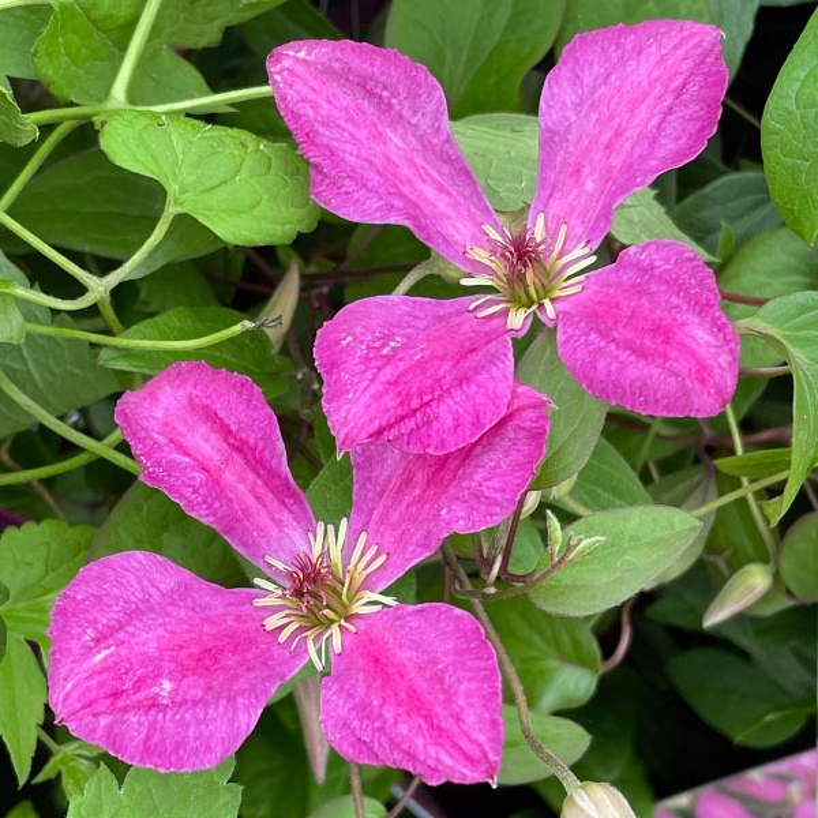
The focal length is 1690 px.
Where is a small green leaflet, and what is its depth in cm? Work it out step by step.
Location: (216, 173)
Edges: (98, 122), (316, 220)
Span in pixels = √((316 − 98)² + (220 − 122)²) = 239 px
True span ≈ 4.4 cm
Distance from the camera = focal length × true span ÷ span in pixels = 1690 × 4.4 ÷ 239 = 31.1 cm
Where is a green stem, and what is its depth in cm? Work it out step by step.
Location: (513, 682)
Edges: (445, 546), (570, 794)
Span in pixels = √((570 − 445)² + (794 − 546)²) = 278 px
True span ≈ 4.8 cm
Distance from the camera = focal length × true span ÷ span in pixels = 1690 × 4.8 ÷ 278 = 29.2 cm
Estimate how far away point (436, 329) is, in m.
0.30
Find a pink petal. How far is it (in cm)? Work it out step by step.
Location: (161, 663)
Edges: (52, 625), (267, 698)
Span in pixels = √((267 − 52)² + (698 − 625)²) = 227 px
True span ≈ 3.9 cm
Distance from the camera = focal length × true span ÷ span in pixels = 1690 × 3.9 ÷ 227 = 29.0 cm
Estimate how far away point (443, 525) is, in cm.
29.3
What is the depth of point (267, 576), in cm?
31.8
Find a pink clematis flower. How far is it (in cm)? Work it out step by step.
Location: (307, 604)
Edges: (49, 629), (511, 510)
Span in pixels = √((511 − 49)² + (629 − 510)²) = 477 px
True span ≈ 8.4 cm
Distance from the camera = focal length × true span ÷ span in pixels = 1690 × 8.4 ÷ 477 = 29.8 cm
